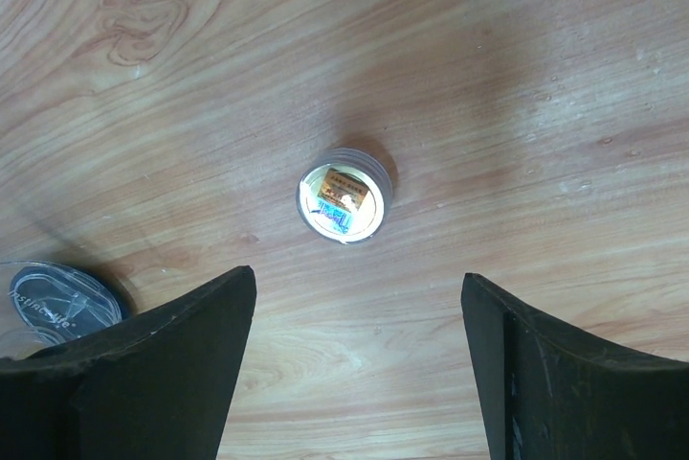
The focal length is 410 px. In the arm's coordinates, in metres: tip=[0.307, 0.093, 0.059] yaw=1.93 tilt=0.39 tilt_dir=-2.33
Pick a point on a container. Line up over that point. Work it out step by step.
Container: at (344, 194)
Spot straight below the gripper: (372, 234)
Error right in the image: about -0.011 m
Error up in the image: about 0.019 m
Image right, in the arm's axes = (cos(yaw), sin(yaw)) = (cos(1.93), sin(1.93)) = (-0.352, 0.936)
Image up, in the arm's axes = (-sin(yaw), cos(yaw)) = (-0.936, -0.352)
Move = error right * image right + error up * image up = -0.011 * (-0.352, 0.936) + 0.019 * (-0.936, -0.352) = (-0.014, -0.017) m
New position = tip + move = (0.307, 0.093) + (-0.014, -0.017) = (0.293, 0.076) m
Distance to move = sqrt((-0.014)^2 + (-0.017)^2) = 0.022 m
Lined up before the move (within 0.02 m)? 0.022 >= 0.02, so no
